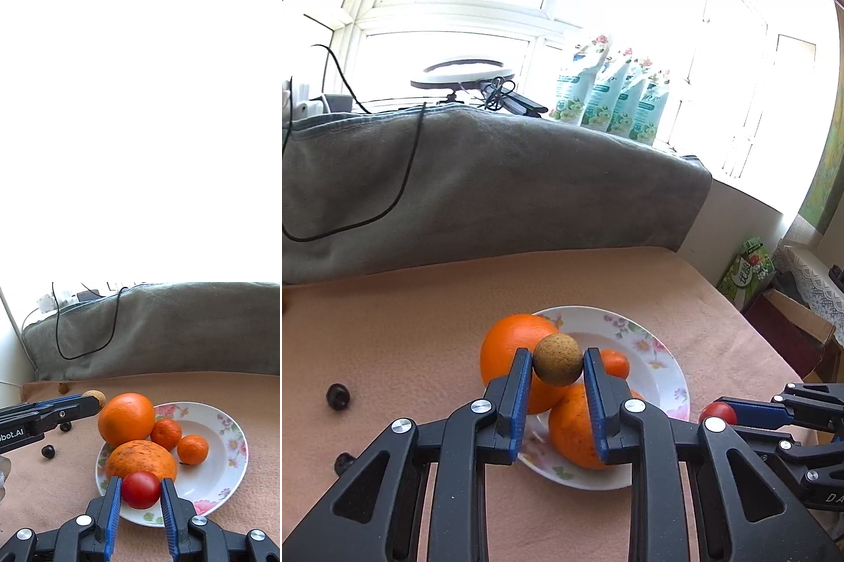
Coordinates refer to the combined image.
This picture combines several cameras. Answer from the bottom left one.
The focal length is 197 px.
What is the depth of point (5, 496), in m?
0.27
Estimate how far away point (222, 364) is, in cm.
32.2
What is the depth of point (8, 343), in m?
0.44
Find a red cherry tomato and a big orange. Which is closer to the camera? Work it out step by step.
Red cherry tomato: pixel (141, 489), depth ≈ 11.2 cm
Big orange: pixel (125, 418), depth ≈ 21.5 cm
Compare the depths: 11.2 < 21.5
Answer: red cherry tomato
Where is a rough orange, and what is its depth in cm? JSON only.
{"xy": [140, 460], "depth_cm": 17.2}
